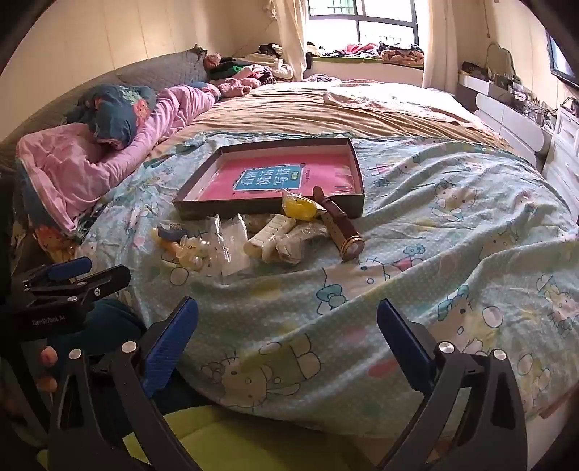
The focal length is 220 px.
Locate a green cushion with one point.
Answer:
(216, 435)

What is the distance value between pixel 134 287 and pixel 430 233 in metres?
0.433

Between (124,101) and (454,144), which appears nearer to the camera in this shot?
(454,144)

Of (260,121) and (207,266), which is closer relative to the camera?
(207,266)

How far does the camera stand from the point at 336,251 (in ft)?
0.861

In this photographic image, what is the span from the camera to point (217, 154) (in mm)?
473

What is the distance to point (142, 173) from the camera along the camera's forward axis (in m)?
0.569

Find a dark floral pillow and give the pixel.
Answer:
[112,112]

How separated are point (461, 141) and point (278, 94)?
1.077 m

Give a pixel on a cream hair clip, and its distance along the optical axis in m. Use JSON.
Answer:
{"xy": [269, 232], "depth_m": 0.256}

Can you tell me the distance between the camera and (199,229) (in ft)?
1.064

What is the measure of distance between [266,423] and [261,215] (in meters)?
0.265

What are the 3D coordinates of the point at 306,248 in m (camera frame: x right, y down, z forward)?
(0.023, 0.012, 0.268)

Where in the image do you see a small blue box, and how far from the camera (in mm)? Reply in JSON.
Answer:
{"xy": [170, 232], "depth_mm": 286}

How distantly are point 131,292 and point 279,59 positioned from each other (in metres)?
2.553

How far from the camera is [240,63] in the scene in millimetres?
1684

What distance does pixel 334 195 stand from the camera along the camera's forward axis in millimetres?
282

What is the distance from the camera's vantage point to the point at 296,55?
1920 mm

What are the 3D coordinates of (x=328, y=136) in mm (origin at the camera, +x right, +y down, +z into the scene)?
(105, -262, 524)

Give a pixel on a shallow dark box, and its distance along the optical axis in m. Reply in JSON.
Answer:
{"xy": [195, 208], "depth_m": 0.331}

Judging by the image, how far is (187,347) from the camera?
0.727ft

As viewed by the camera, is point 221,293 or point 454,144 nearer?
point 221,293

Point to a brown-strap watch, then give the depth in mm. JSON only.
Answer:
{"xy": [340, 221], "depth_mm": 244}
